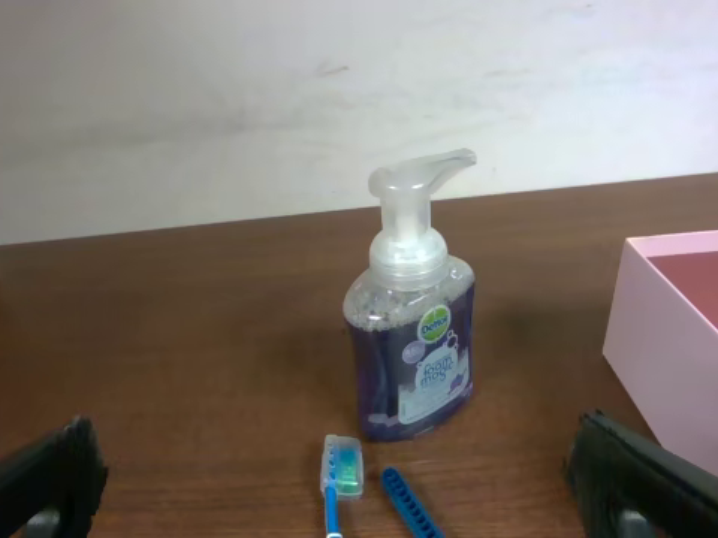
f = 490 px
3D distance between the spot at column 464, row 233 and the spot at column 353, row 441 - 0.305 meters.
3D distance between the spot at column 301, row 59 and the spot at column 293, row 481 - 0.445 meters.
3D distance between the spot at column 160, row 302 and the spot at column 678, row 184 - 0.603 meters.
